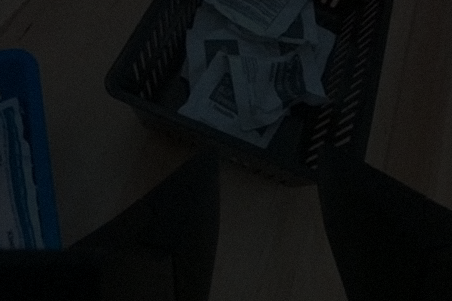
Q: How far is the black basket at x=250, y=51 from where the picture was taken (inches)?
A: 9.8 inches
